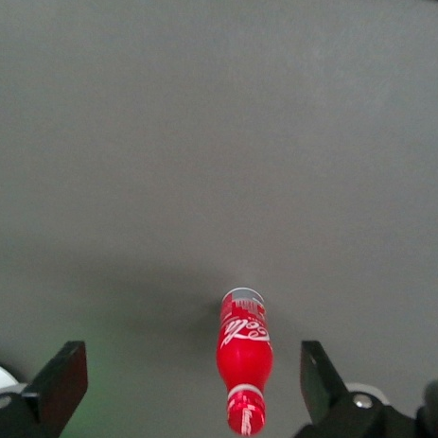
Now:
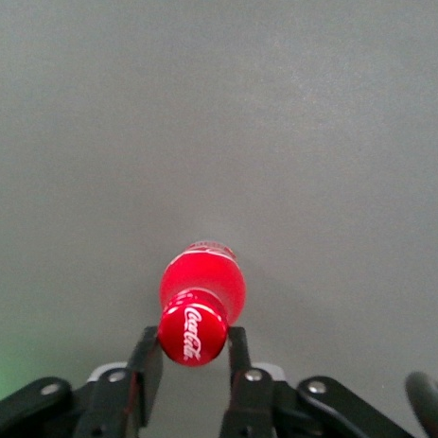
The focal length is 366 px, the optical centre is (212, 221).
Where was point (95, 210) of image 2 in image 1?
[155, 264]
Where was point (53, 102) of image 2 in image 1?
[121, 181]
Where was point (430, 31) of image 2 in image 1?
[429, 137]
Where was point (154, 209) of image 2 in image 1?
[201, 265]
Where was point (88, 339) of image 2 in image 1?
[150, 354]
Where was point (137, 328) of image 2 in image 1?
[187, 348]
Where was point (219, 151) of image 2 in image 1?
[253, 225]
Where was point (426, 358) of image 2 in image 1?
[394, 373]
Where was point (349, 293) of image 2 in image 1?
[344, 329]
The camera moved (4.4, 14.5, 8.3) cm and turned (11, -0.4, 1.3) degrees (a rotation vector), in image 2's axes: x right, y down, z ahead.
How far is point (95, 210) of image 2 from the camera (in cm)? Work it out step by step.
Match in image 1: (155, 264)
Lens distortion: small
With the camera's turn undone = (155, 264) rotated by (-11, 0.4, -1.3) degrees = (157, 339)
Disparity in y = 339 - 210 = 129 px
Pixels from centre = 339 - 221 = 118 px
Depth = (focal length * move down - pixels from centre * move ahead) / disparity = (366 * 14.5 - 118 * 8.3) / 129 = (5307 - 979.4) / 129 = 4327.6 / 129 = 33.5 cm
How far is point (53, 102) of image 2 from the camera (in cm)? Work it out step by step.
Match in image 1: (121, 181)
Lens distortion: small
With the camera's turn undone = (121, 181) rotated by (-11, 0.4, -1.3) degrees = (124, 254)
Disparity in y = 254 - 102 = 152 px
Pixels from centre = 254 - 221 = 33 px
Depth = (focal length * move down - pixels from centre * move ahead) / disparity = (366 * 14.5 - 33 * 8.3) / 152 = (5307 - 273.9) / 152 = 5033.1 / 152 = 33.1 cm
